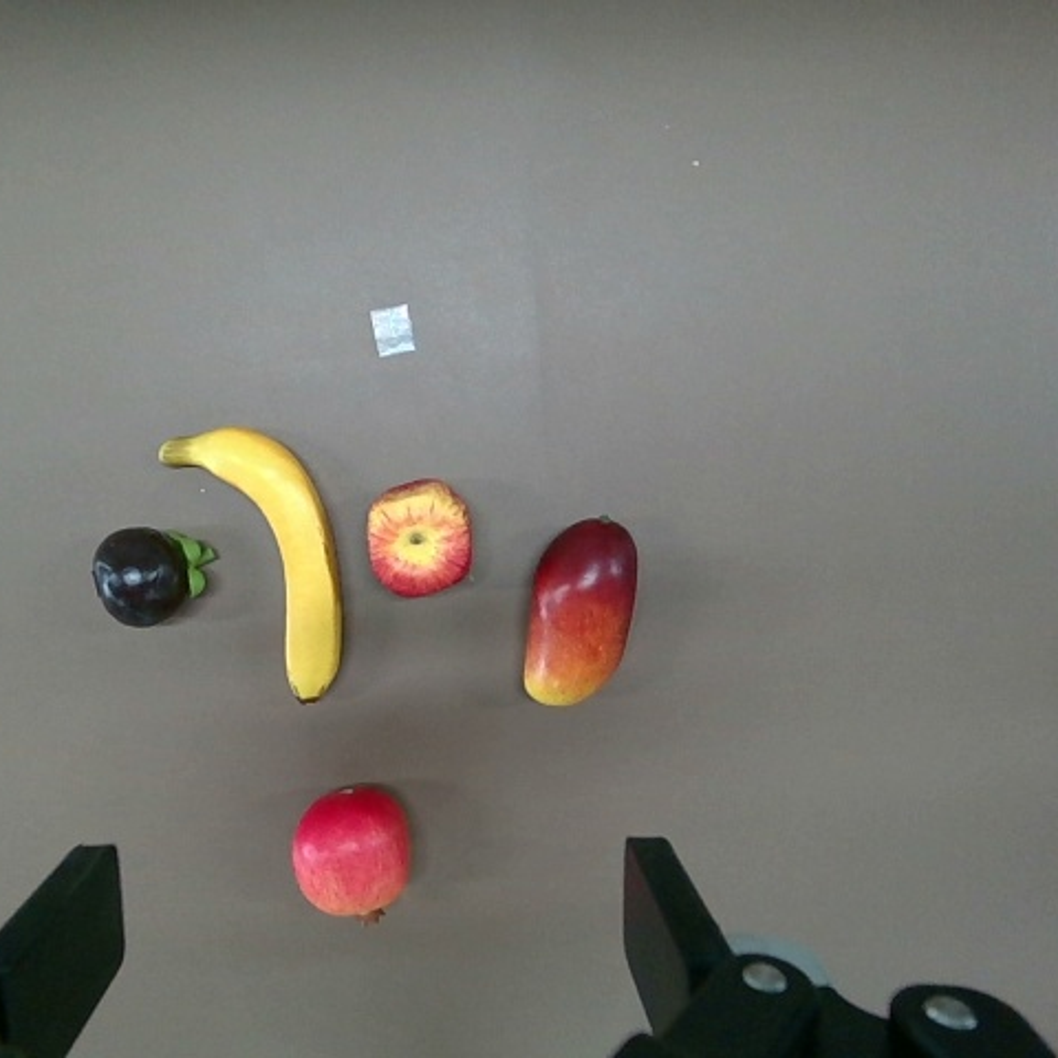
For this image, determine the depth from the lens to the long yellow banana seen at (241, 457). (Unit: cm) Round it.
Roughly 53 cm
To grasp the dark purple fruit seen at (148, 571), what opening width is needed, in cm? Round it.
Roughly 7 cm
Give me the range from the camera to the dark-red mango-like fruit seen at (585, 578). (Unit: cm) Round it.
Roughly 51 cm
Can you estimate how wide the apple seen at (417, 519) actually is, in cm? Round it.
Roughly 6 cm
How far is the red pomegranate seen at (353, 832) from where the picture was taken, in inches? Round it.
Roughly 21 in
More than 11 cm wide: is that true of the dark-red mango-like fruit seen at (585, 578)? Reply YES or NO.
NO
